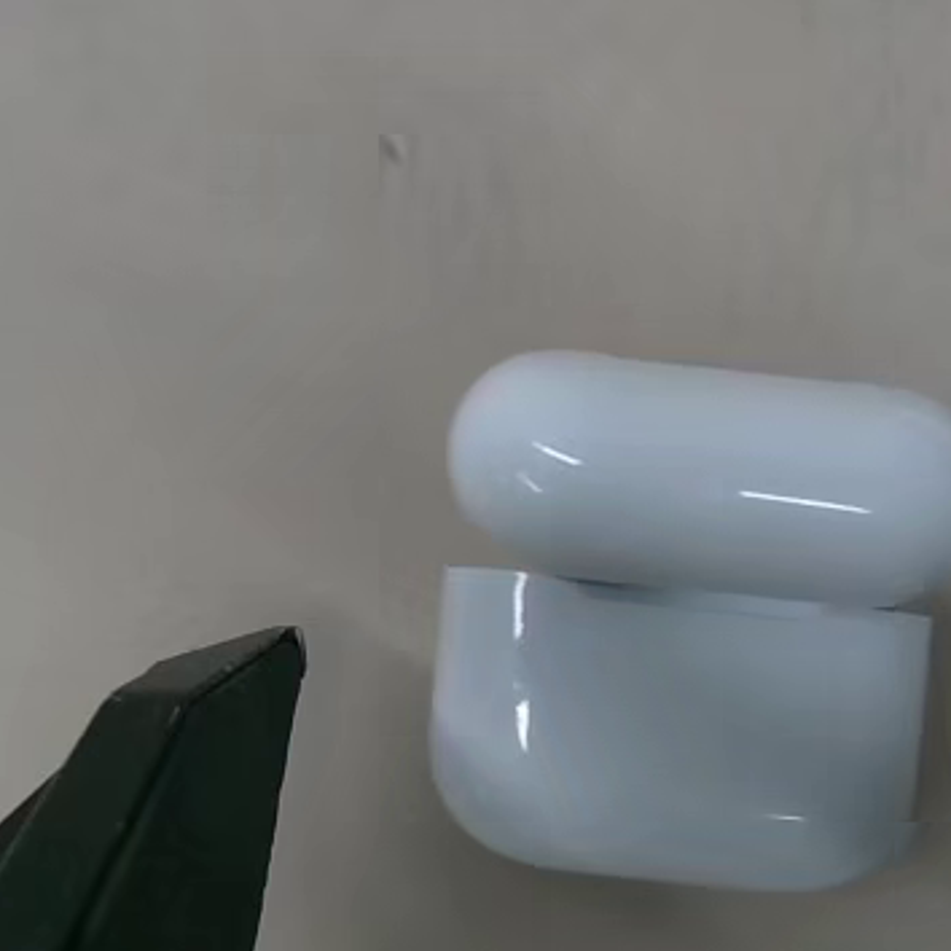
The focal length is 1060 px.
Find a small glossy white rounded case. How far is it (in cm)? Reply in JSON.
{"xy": [686, 699], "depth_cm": 9.7}
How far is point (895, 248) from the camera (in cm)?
11.8
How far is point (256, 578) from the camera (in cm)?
11.3
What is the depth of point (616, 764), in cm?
9.7
